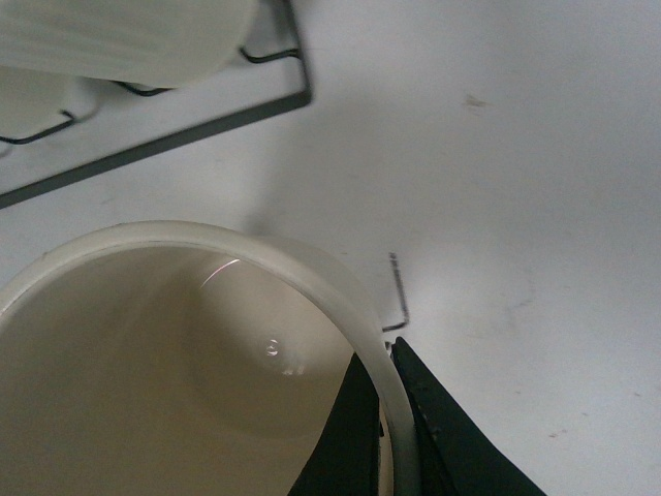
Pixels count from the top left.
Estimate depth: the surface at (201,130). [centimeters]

Roughly 22.5 cm.

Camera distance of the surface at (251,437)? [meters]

Approximately 0.154 m.

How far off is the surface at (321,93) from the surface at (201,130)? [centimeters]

Around 6.9 cm, point to point.

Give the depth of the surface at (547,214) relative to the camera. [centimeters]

Approximately 18.6 cm.

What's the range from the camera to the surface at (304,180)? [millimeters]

It's about 213 mm away.

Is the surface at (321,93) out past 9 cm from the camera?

Yep

